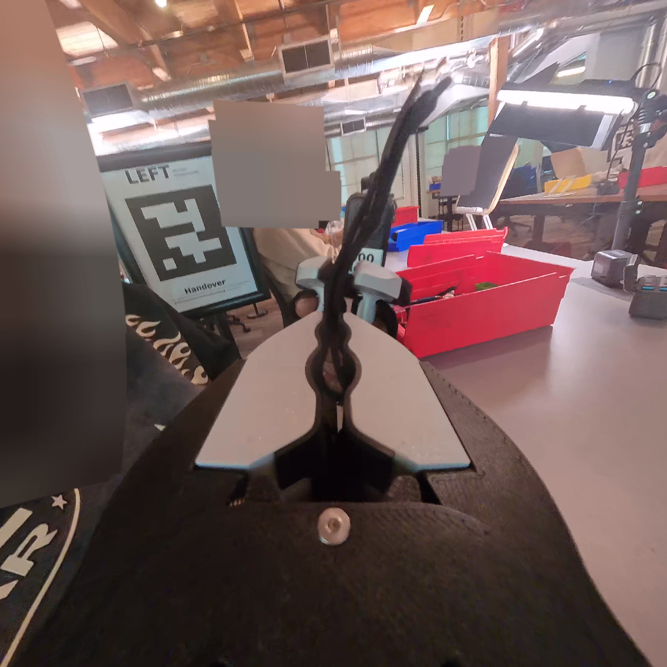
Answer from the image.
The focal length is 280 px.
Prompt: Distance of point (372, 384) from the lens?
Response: roughly 0.086 meters

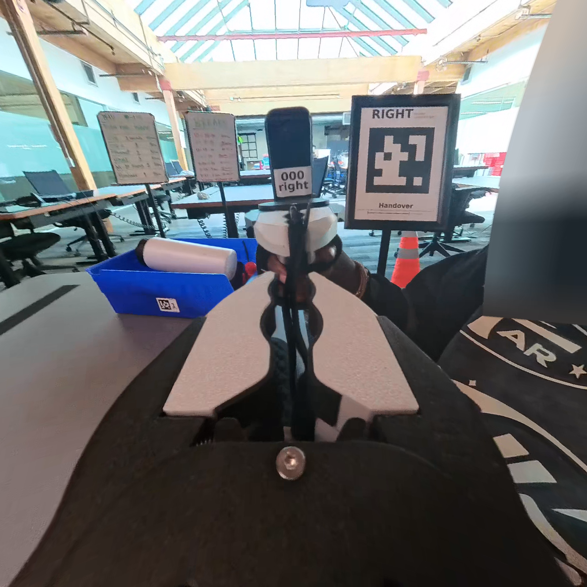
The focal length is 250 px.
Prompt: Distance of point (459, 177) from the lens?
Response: roughly 2.767 meters

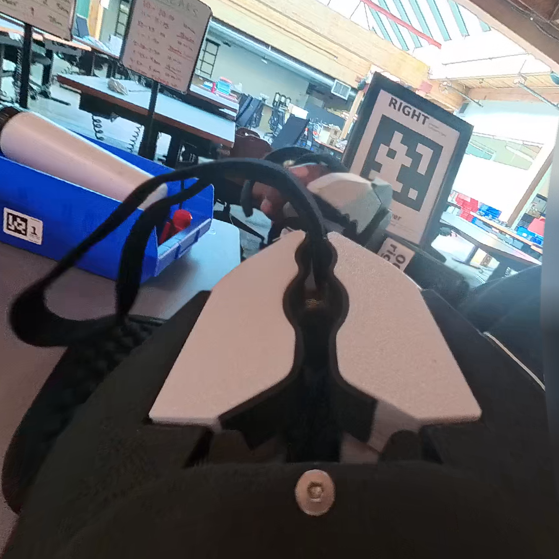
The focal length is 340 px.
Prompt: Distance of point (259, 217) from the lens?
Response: roughly 3.125 meters

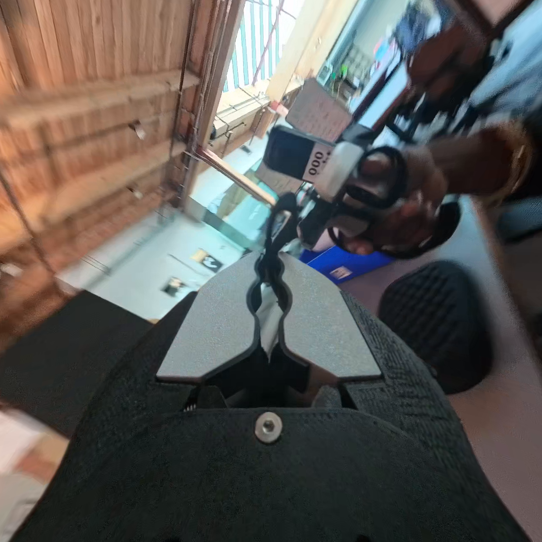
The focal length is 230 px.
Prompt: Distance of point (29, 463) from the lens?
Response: roughly 1.852 meters

